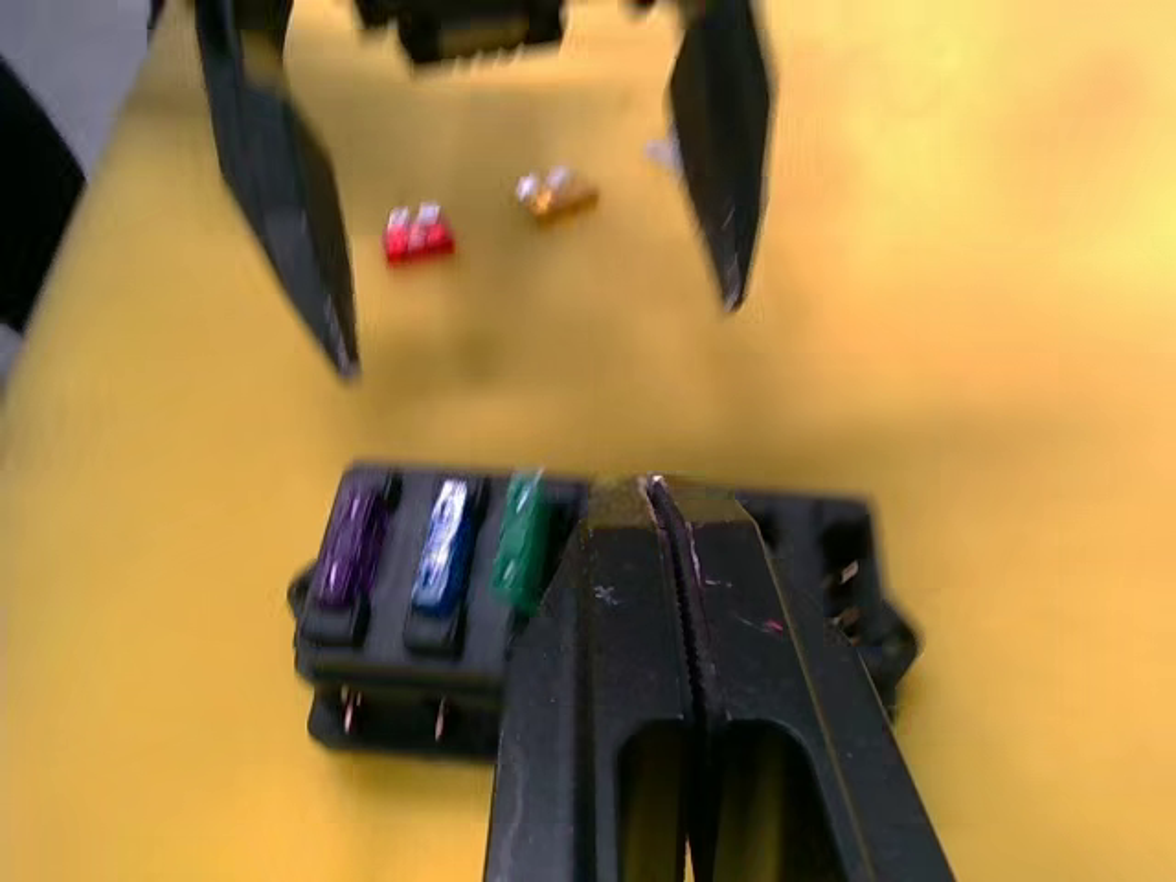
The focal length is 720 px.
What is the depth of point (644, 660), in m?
0.06
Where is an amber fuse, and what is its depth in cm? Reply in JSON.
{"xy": [554, 190], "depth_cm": 20.4}
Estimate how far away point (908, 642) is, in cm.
12.2
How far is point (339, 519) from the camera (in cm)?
12.7
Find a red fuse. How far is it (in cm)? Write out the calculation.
Pixel: (418, 230)
Opposite edges: (382, 239), (447, 226)
Span in the image = √((447 - 382)² + (239 - 226)²) = 66 px
Real span ≈ 1.8 cm
Distance = focal length · real span / span in the image = 720 · 1.8 / 66 = 19.6 cm
